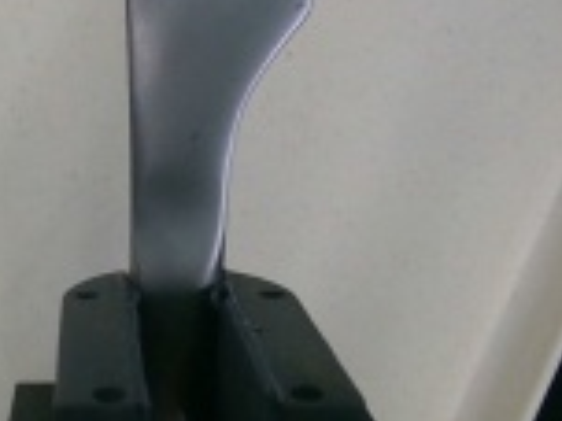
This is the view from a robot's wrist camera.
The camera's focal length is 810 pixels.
**Question:** Is the spot at (64,216) or is the knife at pixel (208,64) the farther one from the camera?
**Answer:** the spot at (64,216)

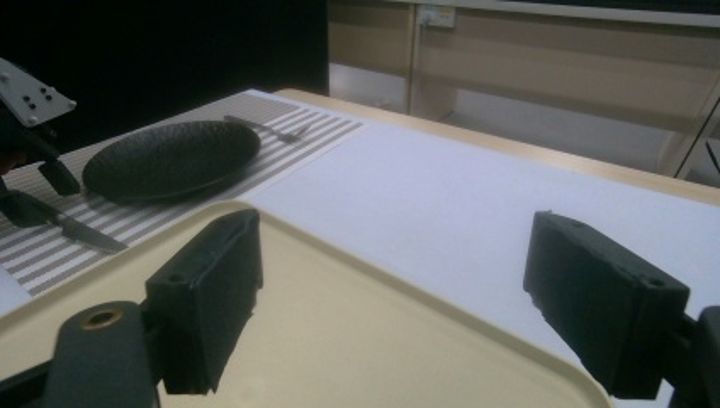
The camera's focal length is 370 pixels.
**Question:** Is the white sheet at pixel (442,186) or is the spot at (184,138) the farther one from the camera?
**Answer:** the spot at (184,138)

